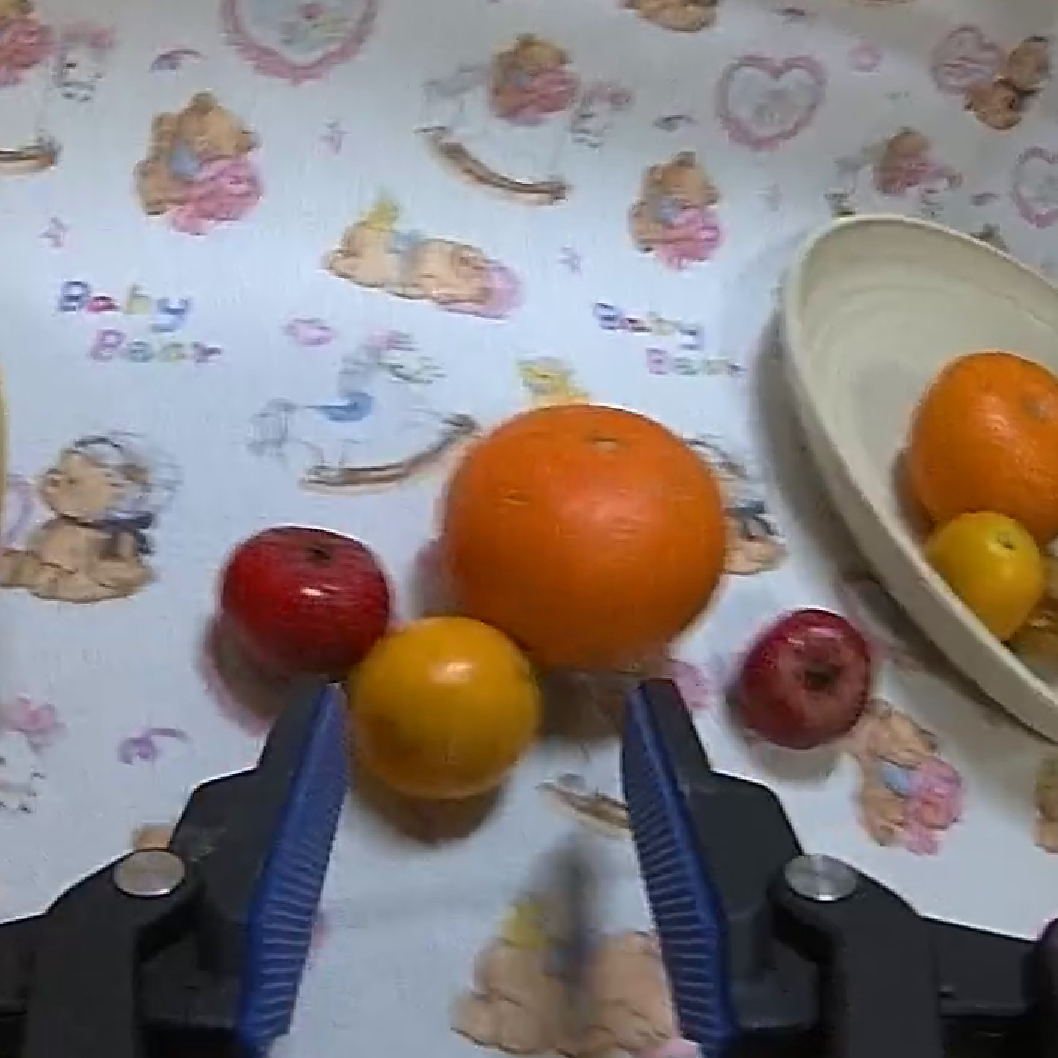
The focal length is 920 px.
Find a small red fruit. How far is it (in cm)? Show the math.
Location: (302, 596)
Edges: (220, 600), (390, 600)
Apparent size = 390 - 220 = 170 px
True size ≈ 2.7 cm
Distance = focal length × true size / apparent size = 920 × 2.7 / 170 = 14.6 cm
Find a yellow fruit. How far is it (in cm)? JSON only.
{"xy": [984, 555], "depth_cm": 16.8}
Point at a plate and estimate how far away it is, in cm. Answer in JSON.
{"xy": [883, 299], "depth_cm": 25.8}
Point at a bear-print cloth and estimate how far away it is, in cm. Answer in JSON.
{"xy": [351, 56], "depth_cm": 20.4}
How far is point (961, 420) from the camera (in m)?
0.189
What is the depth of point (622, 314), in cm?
23.6
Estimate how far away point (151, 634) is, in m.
0.146
